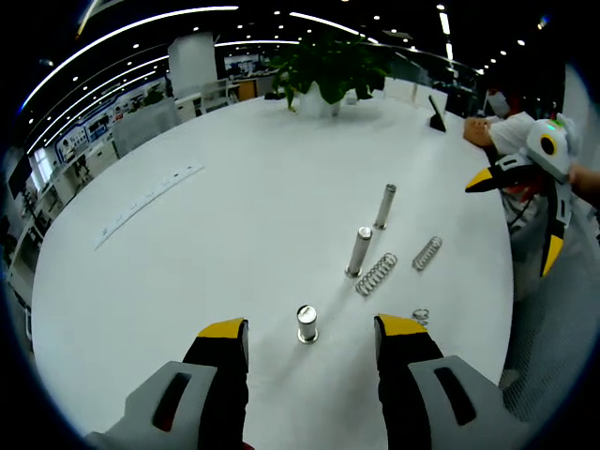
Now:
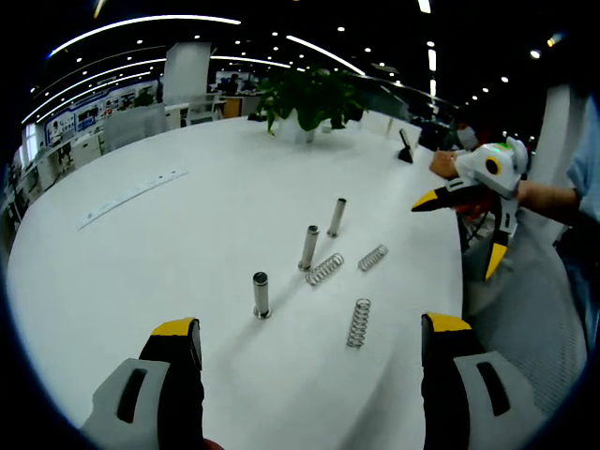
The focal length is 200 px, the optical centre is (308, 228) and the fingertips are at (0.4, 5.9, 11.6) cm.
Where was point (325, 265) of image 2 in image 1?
[377, 270]
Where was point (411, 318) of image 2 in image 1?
[468, 326]
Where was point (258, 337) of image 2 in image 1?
[306, 363]
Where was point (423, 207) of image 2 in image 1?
[477, 188]
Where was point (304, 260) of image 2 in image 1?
[352, 265]
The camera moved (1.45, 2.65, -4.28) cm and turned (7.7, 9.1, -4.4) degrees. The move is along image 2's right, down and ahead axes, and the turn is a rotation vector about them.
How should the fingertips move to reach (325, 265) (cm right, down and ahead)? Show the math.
Match in image 1: (377, 270)
Lens distortion: small
With the camera's turn undone = (377, 270) rotated by (-7.7, -9.1, 4.4) degrees = (341, 301)
Shift in y = 301 - 265 = 36 px
Pixels from centre = 301 - 228 = 73 px
Depth = (focal length * move down - pixels from centre * move ahead) / shift = (200 * 2.65 - 73 * (-4.28)) / 36 = (530 - (-312.44)) / 36 = 842.44 / 36 = 23.4 cm
Right of the camera ~ 2.1 cm
Down from the camera ~ 4.5 cm
Offset = (right, down, depth) - fingertips = (2.1, 4.5, 23.4) - (0.4, 5.9, 11.6) = (1.7, -1.4, 11.8) cm
If I closed now, would that point be between the fingertips? no
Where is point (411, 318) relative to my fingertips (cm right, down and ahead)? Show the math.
Match in image 1: (468, 326)
Lens distortion: too large to triangulate
Estimated depth ~ 19.3 cm
Right of the camera ~ 11.9 cm
Down from the camera ~ 10.5 cm
Offset = (right, down, depth) - fingertips = (11.9, 10.5, 19.3) - (0.4, 5.9, 11.6) = (11.5, 4.6, 7.7) cm
If I closed now, would that point be between the fingertips? no
